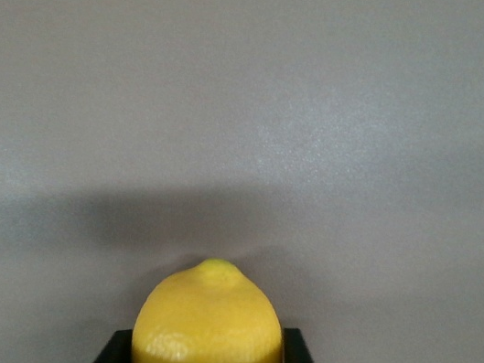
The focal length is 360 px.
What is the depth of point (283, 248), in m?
0.176
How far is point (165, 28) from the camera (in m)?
0.168
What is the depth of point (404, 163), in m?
0.171
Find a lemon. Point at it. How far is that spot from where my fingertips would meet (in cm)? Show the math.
Where the fingertips would meet: at (207, 343), depth ~ 16.4 cm
Lemon: at (207, 341), depth ~ 13.3 cm
Forward = object depth - fingertip depth = 13.3 - 16.4 = -3.1 cm
Right of the fingertips ~ 0.2 cm
Down from the fingertips ~ -1.2 cm
Distance = sqrt(forward**2 + right**2 + down**2) = sqrt((-3.1)**2 + 0.2**2 + (-1.2)**2) = 3.3 cm
